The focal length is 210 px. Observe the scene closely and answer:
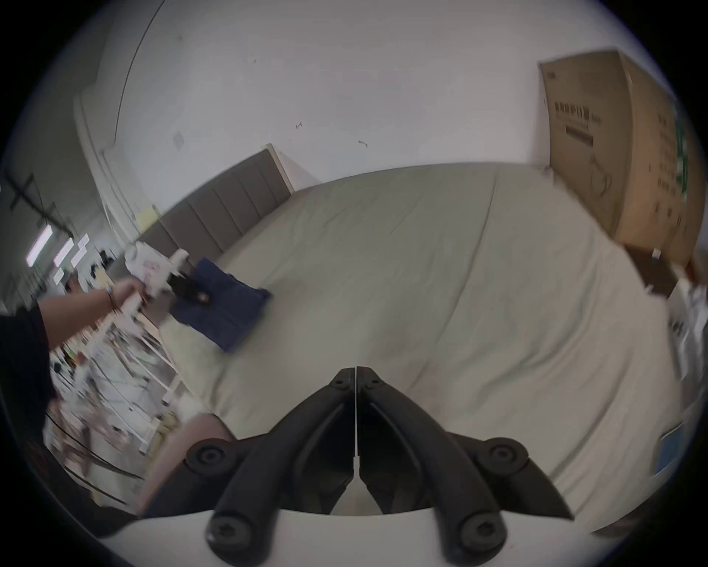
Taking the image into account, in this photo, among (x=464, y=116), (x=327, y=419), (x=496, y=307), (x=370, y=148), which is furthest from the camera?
(x=370, y=148)

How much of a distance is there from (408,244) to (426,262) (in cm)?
7.9

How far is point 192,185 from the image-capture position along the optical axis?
64.64 inches

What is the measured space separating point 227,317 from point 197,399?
8.12 inches

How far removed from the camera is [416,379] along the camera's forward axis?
0.843 feet

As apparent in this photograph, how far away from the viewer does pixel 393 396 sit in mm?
78

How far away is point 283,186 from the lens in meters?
1.210

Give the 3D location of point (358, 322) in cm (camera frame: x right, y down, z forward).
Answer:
(0.9, 6.6, 35.6)

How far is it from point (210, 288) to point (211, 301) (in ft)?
0.096

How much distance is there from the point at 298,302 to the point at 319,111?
3.366 feet

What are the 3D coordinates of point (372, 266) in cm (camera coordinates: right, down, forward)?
(4.1, -3.8, 44.9)

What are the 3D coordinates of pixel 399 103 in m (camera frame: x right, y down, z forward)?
(0.205, -0.813, 0.705)

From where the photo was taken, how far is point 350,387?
8.8 centimetres

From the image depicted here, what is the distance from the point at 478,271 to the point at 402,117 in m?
0.848

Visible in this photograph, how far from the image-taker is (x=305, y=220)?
77.8 centimetres

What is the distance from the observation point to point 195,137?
45.60 inches

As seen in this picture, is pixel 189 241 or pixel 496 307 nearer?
pixel 496 307

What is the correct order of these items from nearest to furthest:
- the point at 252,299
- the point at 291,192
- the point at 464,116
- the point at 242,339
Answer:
the point at 242,339 < the point at 252,299 < the point at 464,116 < the point at 291,192

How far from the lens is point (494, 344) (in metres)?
0.246

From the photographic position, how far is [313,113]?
86.6cm

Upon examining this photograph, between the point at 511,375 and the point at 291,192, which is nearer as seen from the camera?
the point at 511,375

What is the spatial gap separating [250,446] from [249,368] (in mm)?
364

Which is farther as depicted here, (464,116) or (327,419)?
(464,116)
